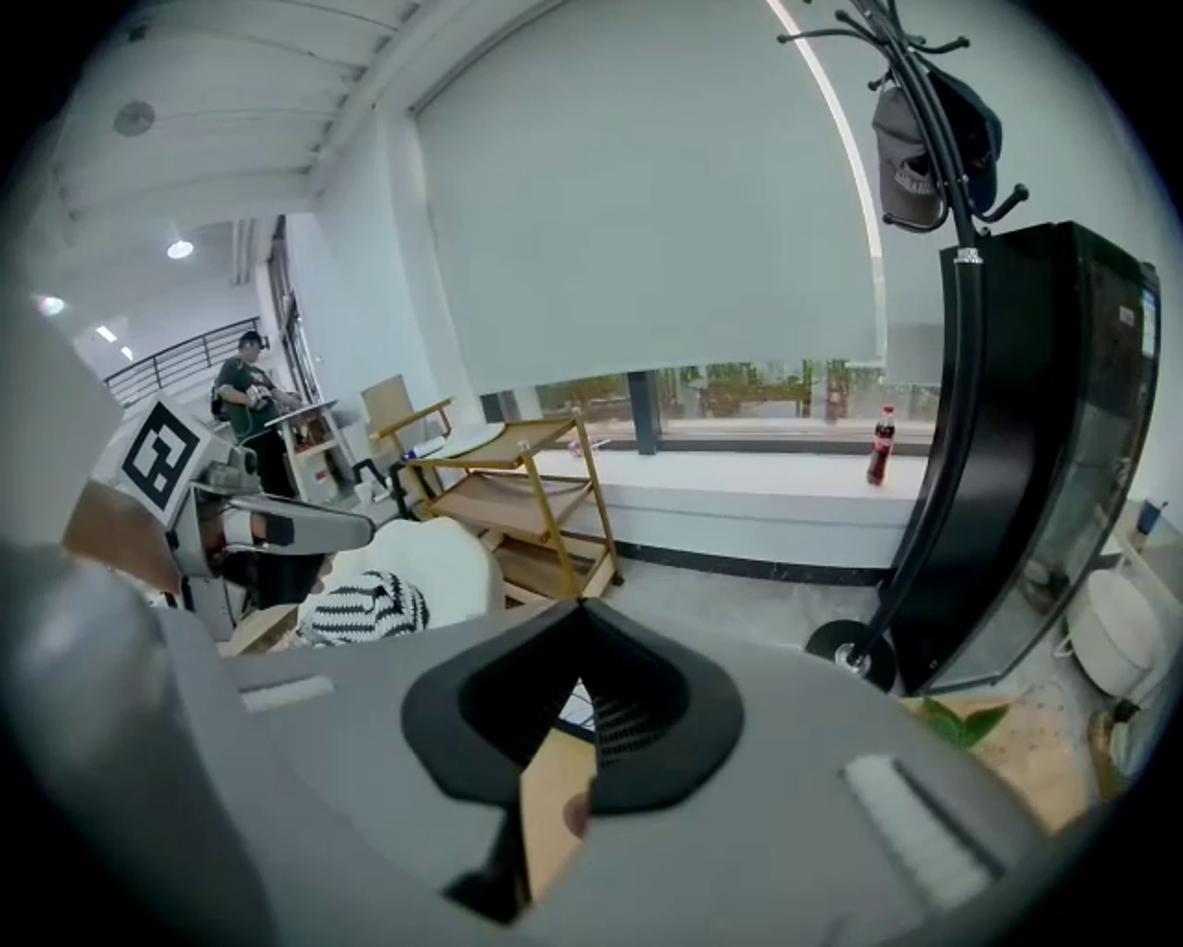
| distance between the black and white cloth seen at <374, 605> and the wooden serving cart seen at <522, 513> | 52 cm. |
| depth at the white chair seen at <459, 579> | 69 cm. |
